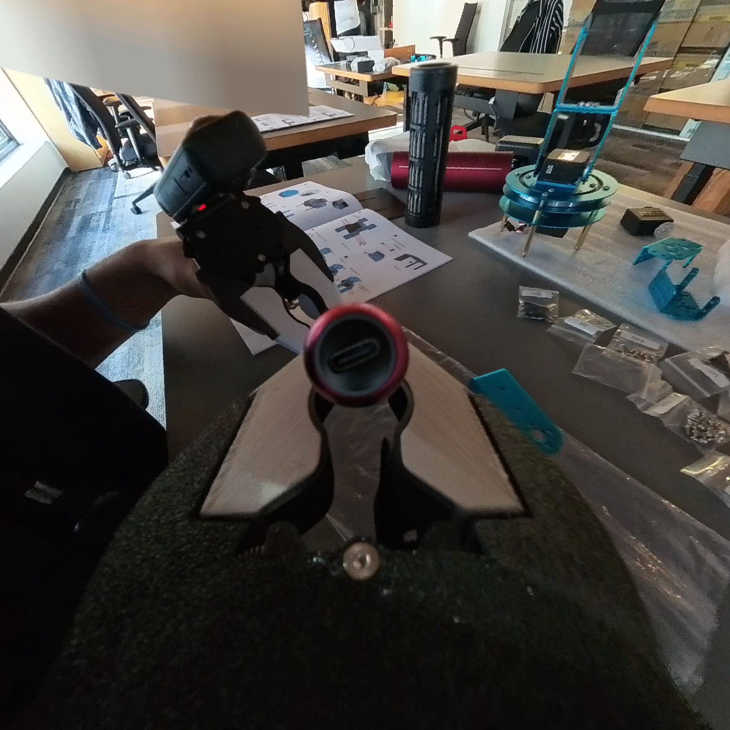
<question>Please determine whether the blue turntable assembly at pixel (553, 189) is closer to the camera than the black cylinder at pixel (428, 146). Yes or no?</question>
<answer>Yes</answer>
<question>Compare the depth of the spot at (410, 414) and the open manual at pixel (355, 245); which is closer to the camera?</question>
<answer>The spot at (410, 414)</answer>
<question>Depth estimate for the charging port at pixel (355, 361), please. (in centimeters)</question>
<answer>7.9 cm</answer>
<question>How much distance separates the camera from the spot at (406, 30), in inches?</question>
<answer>195.1 in</answer>
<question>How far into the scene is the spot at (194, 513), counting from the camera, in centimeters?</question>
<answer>6.3 cm</answer>
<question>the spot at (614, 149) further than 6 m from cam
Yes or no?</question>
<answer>No</answer>
